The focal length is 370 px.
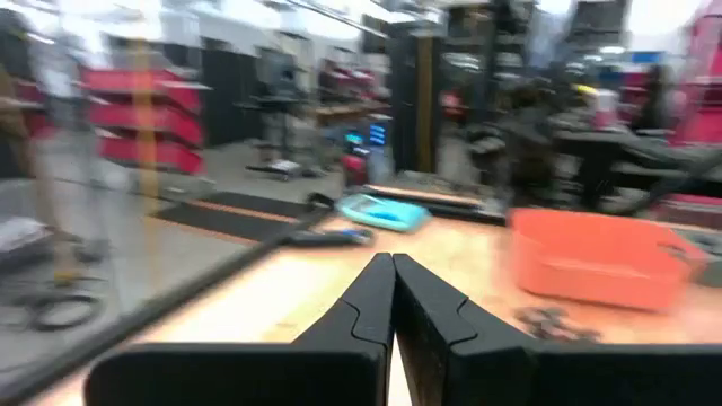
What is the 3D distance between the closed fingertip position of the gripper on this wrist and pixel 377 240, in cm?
53.7

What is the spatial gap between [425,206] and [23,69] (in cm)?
285.2

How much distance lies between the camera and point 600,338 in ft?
1.266

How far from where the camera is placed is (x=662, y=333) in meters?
0.396

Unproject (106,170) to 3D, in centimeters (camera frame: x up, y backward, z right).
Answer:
(41.2, -414.2, -294.4)

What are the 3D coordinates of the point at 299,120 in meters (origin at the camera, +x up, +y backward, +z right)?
(1.107, -4.664, -0.822)

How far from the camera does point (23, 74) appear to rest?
2.279 m

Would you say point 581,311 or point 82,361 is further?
point 581,311

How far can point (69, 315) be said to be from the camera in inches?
73.49

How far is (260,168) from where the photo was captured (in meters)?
4.675

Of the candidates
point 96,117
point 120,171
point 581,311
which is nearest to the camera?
point 581,311

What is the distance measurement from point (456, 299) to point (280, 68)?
4.807 meters

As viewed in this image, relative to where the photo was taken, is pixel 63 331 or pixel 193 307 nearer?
pixel 193 307

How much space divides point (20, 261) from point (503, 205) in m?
3.099

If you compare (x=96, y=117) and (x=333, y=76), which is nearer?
(x=96, y=117)

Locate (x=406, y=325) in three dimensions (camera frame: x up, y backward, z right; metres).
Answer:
(-0.028, -0.088, 0.010)

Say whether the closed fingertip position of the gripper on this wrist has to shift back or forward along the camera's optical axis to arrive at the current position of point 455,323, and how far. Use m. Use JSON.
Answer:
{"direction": "back", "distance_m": 0.045}

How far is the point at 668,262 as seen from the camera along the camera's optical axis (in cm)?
47.0

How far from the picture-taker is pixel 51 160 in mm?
3682

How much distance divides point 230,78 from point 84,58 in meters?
1.521

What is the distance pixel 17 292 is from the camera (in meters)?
2.078

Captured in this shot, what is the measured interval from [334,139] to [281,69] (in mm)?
1071

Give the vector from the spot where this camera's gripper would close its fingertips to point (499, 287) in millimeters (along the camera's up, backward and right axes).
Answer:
(-89, -381, 172)

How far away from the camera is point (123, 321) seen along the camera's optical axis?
0.378 metres

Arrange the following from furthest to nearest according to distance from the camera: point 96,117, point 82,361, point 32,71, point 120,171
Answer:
1. point 120,171
2. point 96,117
3. point 32,71
4. point 82,361

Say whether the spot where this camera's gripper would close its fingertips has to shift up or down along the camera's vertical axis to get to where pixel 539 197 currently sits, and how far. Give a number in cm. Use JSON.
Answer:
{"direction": "up", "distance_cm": 3.6}

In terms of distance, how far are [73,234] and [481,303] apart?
3.434 meters
